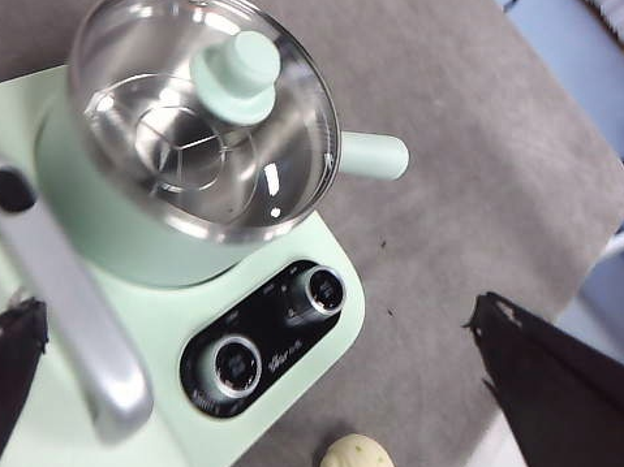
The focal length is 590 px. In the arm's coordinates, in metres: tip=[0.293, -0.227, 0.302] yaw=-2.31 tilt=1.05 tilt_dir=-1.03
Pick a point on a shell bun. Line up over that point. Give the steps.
Shell bun: at (360, 461)
Where the gripper would land: (77, 464)
Error right in the image ≈ 0.203 m
Error up in the image ≈ 0.028 m
Image right, in the arm's axes = (cos(yaw), sin(yaw)) = (cos(-2.31), sin(-2.31)) = (-0.674, -0.739)
Image up, in the arm's axes = (-sin(yaw), cos(yaw)) = (0.739, -0.674)
Move = error right × image right + error up × image up = 0.203 × (-0.674, -0.739) + 0.028 × (0.739, -0.674) = (-0.116, -0.169) m
New position = tip + move = (0.293, -0.227) + (-0.116, -0.169) = (0.177, -0.396) m
Length of the move = √((-0.116)² + (-0.169)²) = 0.205 m
Lined up to begin with (within 0.02 m)? 0.205 ≥ 0.02, so no
